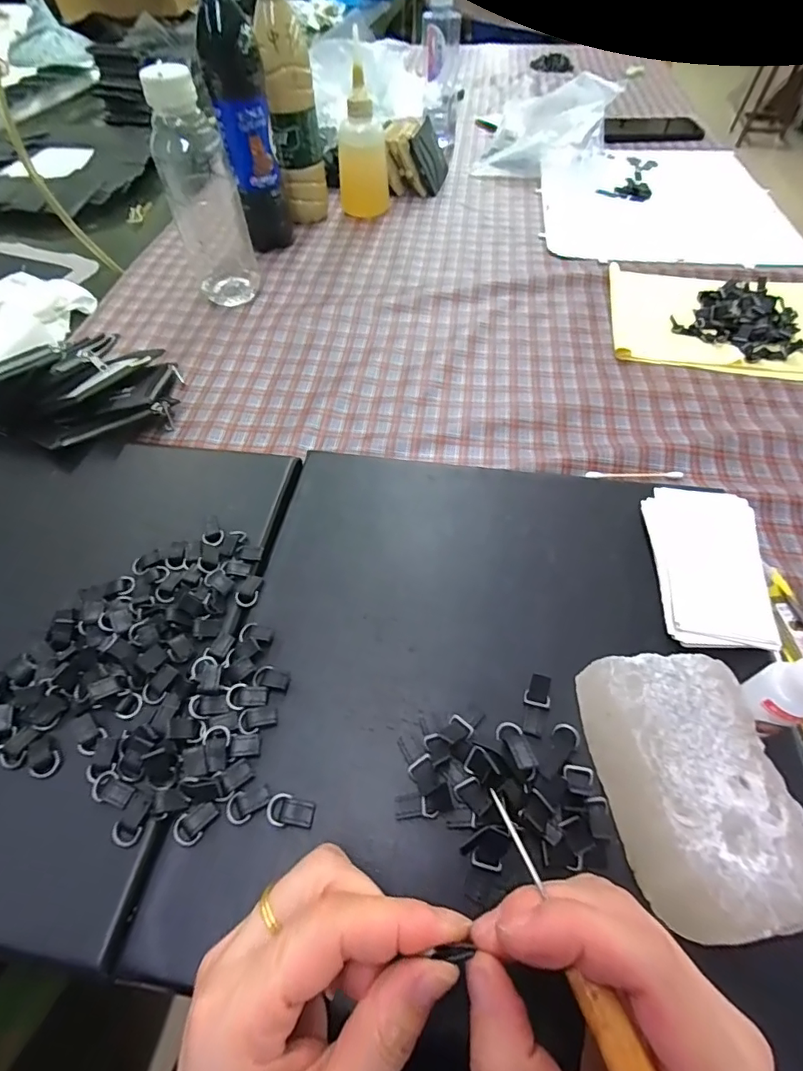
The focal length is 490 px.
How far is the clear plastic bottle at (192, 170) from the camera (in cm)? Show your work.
Opposite edges: (158, 61), (239, 306)
Physical span ~ 25.2 cm
Apparent span = sqrt((239 - 158)**2 + (306 - 61)**2) = 258 px
Depth = focal length * physical span / apparent span = 490 * 25.2 / 258 = 47.9 cm
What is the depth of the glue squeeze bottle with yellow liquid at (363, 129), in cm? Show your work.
Opposite edges: (355, 39), (369, 219)
Physical span ~ 22.4 cm
Apparent span = sqrt((369 - 355)**2 + (219 - 39)**2) = 181 px
Depth = focal length * physical span / apparent span = 490 * 22.4 / 181 = 60.6 cm
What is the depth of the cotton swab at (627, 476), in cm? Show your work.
Opposite edges: (584, 475), (684, 475)
Physical span ~ 7.8 cm
Apparent span = 684 - 584 = 100 px
Depth = focal length * physical span / apparent span = 490 * 7.8 / 100 = 38.2 cm
